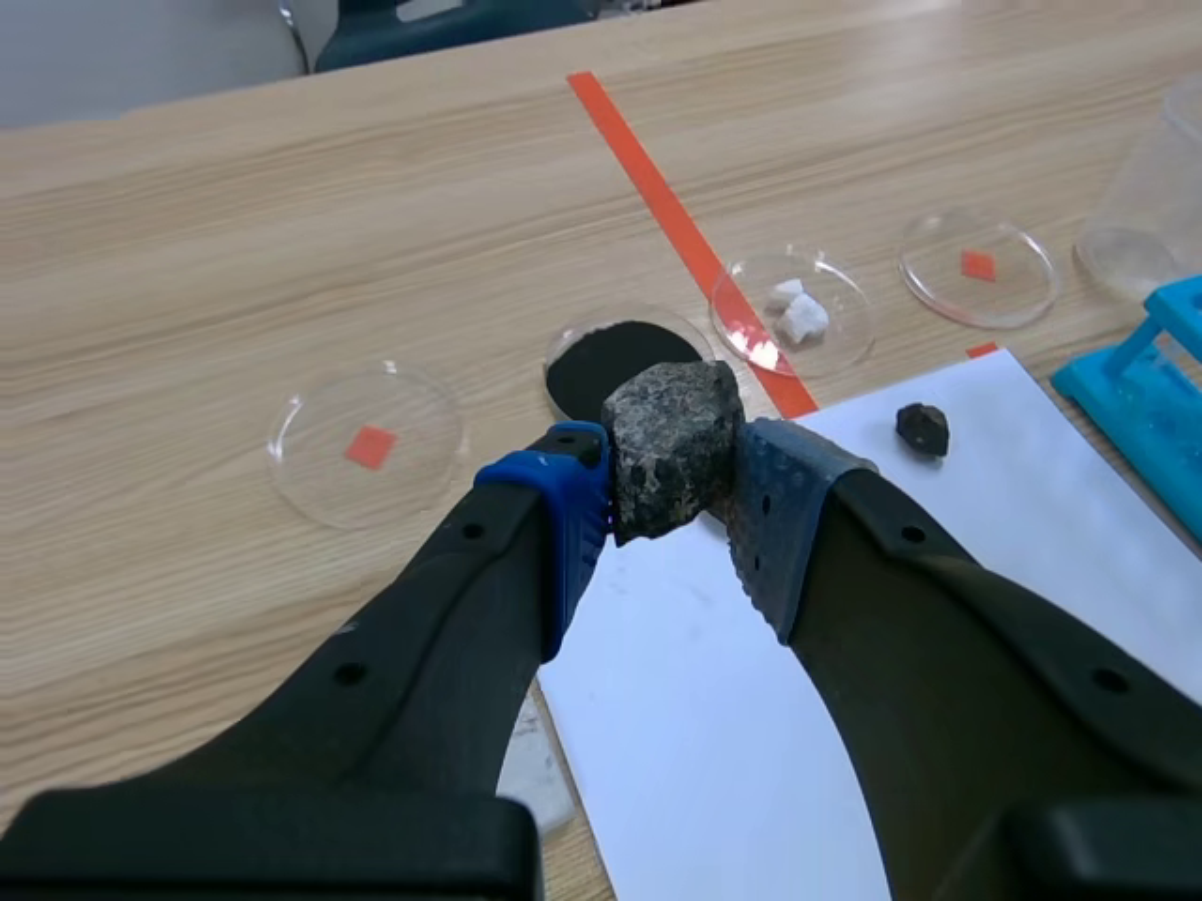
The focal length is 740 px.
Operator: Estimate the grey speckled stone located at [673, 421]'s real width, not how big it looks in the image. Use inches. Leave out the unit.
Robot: 0.9
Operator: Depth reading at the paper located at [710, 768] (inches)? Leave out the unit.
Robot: 11.2
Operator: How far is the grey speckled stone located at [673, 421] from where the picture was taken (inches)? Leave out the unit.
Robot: 5.5
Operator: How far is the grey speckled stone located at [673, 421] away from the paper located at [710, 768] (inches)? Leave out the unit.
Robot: 7.6
